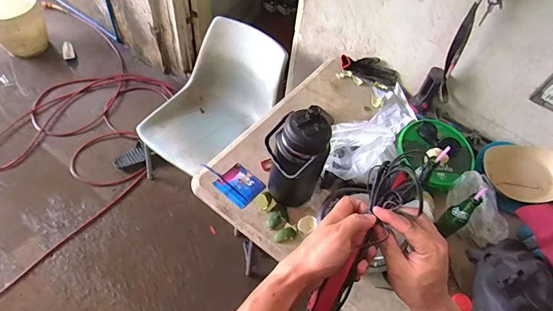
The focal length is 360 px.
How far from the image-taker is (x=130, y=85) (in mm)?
2164

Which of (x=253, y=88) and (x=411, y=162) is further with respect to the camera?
(x=253, y=88)

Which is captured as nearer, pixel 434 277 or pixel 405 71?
pixel 434 277

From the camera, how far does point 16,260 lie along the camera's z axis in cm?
158.2

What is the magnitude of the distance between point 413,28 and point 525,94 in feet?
1.29

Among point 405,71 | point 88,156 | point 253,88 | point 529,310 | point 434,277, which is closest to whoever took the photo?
point 434,277

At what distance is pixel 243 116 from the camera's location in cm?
158.5

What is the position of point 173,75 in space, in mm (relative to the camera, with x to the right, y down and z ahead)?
(-630, -499, 2252)

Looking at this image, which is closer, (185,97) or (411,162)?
(411,162)

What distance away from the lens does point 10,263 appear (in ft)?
5.16

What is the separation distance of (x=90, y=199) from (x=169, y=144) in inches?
23.41

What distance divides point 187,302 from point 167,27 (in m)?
1.40

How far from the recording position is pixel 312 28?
1370mm

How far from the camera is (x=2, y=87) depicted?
7.369ft

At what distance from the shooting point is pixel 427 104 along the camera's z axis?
3.866 ft

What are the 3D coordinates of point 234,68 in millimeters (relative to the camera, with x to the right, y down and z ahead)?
(-175, -373, 1533)

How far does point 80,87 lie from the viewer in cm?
216.0

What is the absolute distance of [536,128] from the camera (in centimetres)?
107.2

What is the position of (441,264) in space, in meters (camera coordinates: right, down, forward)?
(0.197, 0.130, 0.415)

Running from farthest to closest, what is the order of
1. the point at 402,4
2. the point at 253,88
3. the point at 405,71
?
1. the point at 253,88
2. the point at 405,71
3. the point at 402,4

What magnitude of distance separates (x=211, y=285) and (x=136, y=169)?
72.2cm

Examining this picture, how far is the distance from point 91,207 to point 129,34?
1113mm

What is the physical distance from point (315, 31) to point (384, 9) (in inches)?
11.97
